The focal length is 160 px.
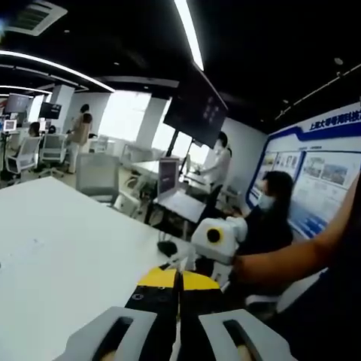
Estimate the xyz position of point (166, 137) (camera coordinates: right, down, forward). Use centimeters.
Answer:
(-38.7, -122.0, 436.4)

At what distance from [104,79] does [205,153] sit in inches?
141.90

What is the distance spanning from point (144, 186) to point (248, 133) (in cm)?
315.9

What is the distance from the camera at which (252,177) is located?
3851 millimetres

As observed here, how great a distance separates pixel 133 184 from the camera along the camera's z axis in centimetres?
226.8

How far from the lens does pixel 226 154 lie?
233.8 centimetres

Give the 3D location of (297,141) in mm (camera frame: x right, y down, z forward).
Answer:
(1895, -683, 2030)

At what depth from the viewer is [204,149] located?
406.9cm

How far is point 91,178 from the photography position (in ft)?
4.11

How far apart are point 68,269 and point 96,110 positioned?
18.204ft

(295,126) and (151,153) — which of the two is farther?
(151,153)

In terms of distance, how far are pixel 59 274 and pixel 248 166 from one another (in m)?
4.25

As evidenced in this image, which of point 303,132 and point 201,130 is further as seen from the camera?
point 303,132

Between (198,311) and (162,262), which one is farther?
(162,262)

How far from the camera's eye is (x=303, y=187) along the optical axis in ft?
5.04

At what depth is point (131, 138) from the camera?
450.6 cm

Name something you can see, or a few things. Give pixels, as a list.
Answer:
- white table [28,256]

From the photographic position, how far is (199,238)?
0.26 meters
